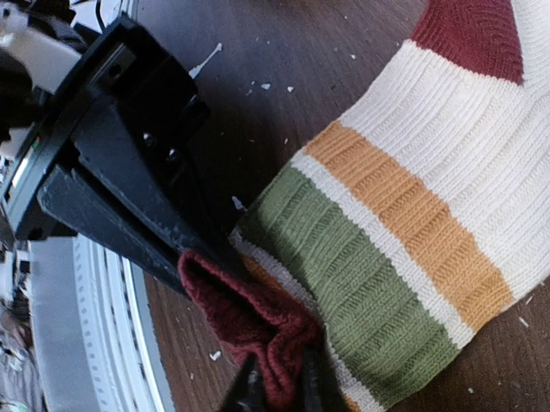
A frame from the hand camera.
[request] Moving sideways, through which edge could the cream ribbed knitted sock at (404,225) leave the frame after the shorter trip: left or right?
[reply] right
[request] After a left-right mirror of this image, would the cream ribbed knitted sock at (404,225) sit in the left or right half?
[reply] left
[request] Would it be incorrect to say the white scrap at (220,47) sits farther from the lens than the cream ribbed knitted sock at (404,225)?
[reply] no
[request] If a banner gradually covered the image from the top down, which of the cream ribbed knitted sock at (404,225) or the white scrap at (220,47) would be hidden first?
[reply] the white scrap
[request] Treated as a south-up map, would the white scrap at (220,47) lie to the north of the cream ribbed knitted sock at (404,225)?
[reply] no
